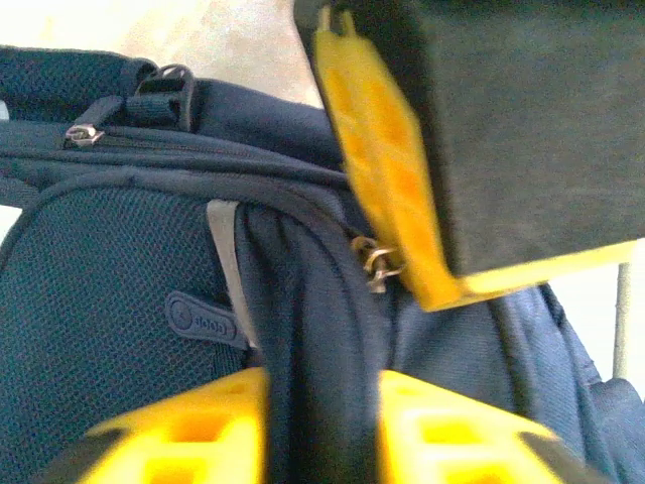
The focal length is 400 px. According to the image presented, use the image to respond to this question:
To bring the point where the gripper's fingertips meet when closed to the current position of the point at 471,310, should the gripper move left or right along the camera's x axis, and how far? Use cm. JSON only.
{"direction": "right", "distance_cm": 4.2}

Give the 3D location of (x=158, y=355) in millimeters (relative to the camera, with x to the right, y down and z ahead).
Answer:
(-47, 33, 118)

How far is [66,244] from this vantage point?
5.14 inches

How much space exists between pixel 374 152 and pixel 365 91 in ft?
0.041

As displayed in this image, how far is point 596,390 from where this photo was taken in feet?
0.594

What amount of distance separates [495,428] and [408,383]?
0.068 ft

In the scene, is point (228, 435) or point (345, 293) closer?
point (228, 435)

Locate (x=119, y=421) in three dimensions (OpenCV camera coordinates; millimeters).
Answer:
(-33, 30, 67)

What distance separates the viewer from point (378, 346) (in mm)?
83

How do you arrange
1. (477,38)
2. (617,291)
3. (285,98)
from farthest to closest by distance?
(285,98), (617,291), (477,38)

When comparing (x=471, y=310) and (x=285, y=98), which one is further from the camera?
(x=285, y=98)

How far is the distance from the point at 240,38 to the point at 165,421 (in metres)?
0.241

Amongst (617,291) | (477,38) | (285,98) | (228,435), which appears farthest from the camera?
(285,98)

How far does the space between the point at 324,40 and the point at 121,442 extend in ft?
0.245

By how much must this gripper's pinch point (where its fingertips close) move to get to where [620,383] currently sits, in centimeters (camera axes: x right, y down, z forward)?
(14.1, 3.0, 8.9)

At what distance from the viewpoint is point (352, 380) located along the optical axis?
0.080 m

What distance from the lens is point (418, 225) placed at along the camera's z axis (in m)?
0.064

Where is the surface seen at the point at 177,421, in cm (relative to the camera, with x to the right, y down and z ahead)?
(-2.5, 3.2, 7.2)

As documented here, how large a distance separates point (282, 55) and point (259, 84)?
0.022m

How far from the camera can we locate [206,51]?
0.250m

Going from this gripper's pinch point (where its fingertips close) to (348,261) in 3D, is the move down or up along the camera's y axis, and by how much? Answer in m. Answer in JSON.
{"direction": "up", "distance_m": 0.031}

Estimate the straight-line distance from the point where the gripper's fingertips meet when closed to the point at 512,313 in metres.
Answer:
0.060

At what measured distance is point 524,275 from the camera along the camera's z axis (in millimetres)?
57

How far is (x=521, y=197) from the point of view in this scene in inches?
1.91

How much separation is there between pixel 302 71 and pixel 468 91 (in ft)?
0.713

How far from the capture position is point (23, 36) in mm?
273

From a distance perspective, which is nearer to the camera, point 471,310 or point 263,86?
point 471,310
